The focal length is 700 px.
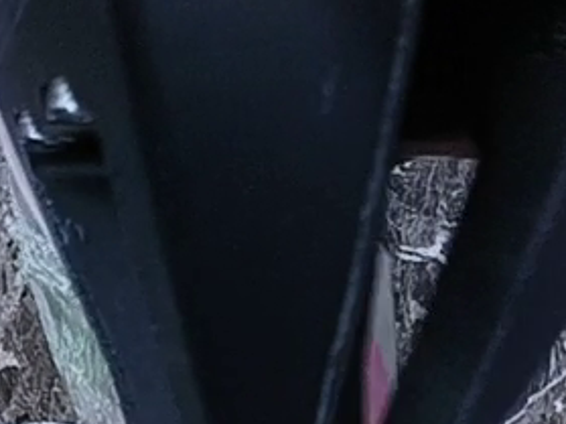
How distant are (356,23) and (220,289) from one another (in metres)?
0.019

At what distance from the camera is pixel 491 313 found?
0.059 m

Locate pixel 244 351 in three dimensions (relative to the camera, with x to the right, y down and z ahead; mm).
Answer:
(-3, 10, 49)

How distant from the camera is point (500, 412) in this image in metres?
0.064

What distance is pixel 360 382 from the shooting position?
0.074 m

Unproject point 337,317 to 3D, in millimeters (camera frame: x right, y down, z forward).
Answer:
(4, 8, 50)

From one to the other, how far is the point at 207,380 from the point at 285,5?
2.7 cm

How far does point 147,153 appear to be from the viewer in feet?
0.137

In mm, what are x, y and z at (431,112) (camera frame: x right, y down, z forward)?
(15, -10, 70)

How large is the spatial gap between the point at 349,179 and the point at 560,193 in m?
0.021

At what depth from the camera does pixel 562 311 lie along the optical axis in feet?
0.202

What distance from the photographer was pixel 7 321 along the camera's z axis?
13.82 inches

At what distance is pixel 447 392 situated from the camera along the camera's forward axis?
6.3cm

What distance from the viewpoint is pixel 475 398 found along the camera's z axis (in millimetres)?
61

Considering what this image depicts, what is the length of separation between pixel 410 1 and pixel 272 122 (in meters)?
0.012

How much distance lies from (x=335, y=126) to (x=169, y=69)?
1.1 centimetres

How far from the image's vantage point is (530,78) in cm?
5.7
